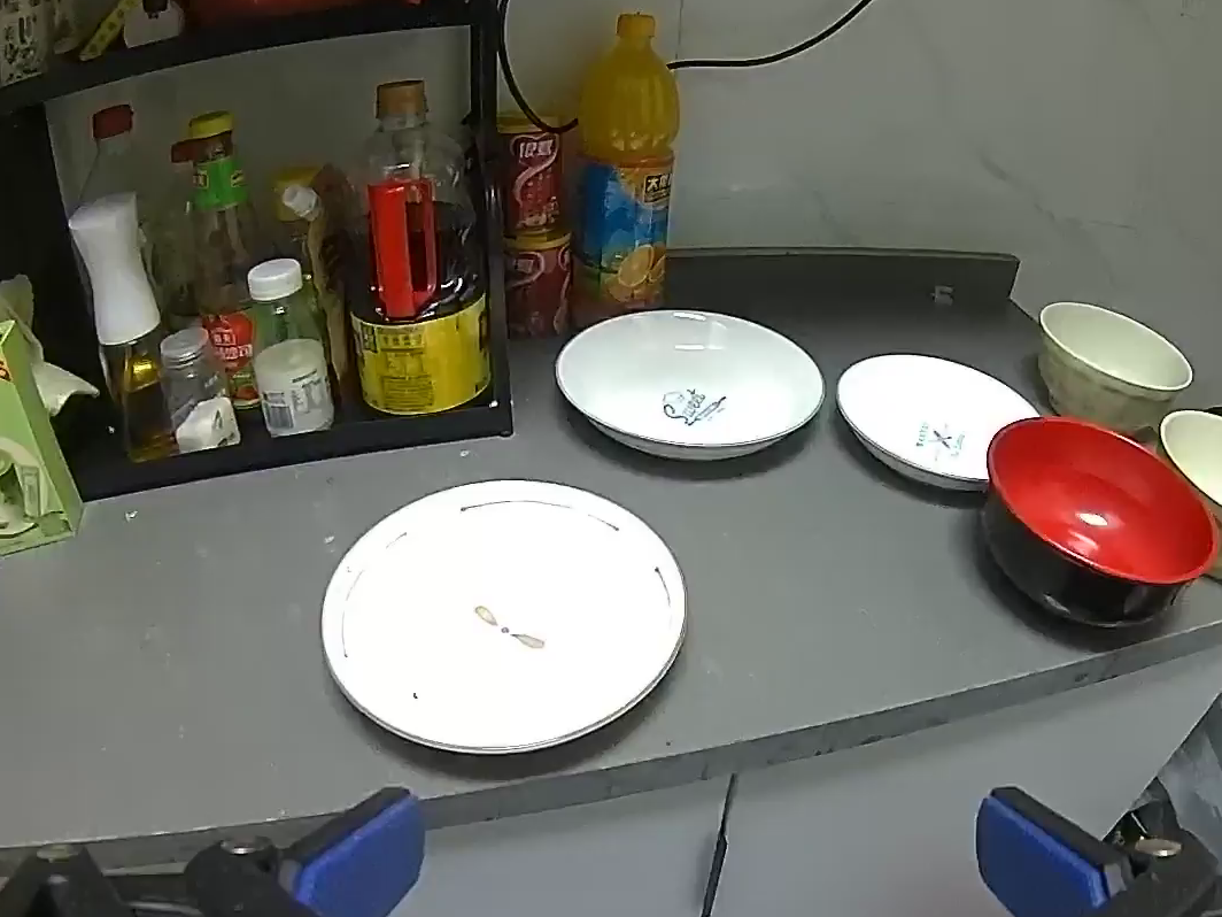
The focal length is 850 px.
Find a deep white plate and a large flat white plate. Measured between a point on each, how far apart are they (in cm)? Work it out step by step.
Deep white plate: pixel (690, 379), depth: about 67.3 cm
Large flat white plate: pixel (503, 616), depth: about 47.1 cm
Difference across the image: about 21.0 cm
Depth difference = 67.3 - 47.1 = 20.2 cm
Distance = sqrt(difference across the image^2 + depth difference^2) = sqrt(21.0^2 + 20.2^2) = 29.1 cm
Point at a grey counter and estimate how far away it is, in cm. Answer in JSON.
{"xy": [195, 653], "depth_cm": 43.4}
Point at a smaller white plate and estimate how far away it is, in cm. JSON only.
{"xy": [926, 416], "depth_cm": 66.9}
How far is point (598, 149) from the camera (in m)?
0.603
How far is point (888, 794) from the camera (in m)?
0.554
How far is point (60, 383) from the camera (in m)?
0.492
